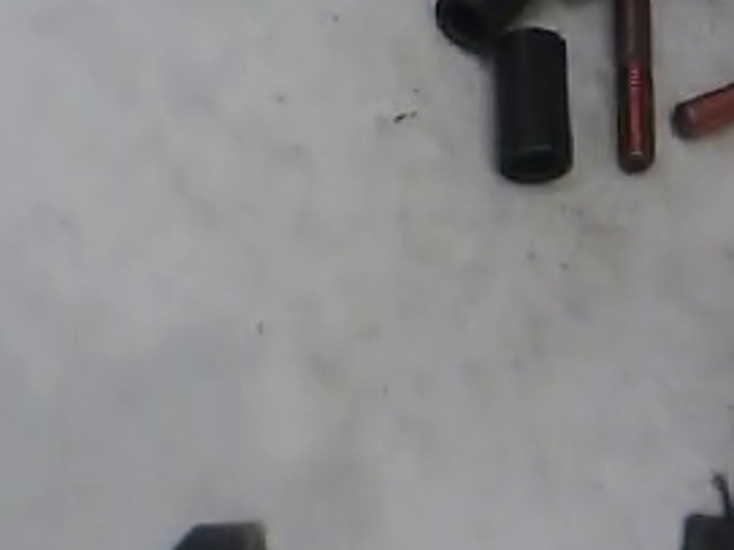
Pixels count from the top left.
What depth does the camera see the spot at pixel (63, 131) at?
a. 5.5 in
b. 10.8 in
b
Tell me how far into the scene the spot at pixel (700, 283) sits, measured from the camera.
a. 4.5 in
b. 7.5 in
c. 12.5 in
c
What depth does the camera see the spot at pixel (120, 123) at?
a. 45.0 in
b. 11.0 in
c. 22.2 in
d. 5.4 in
b
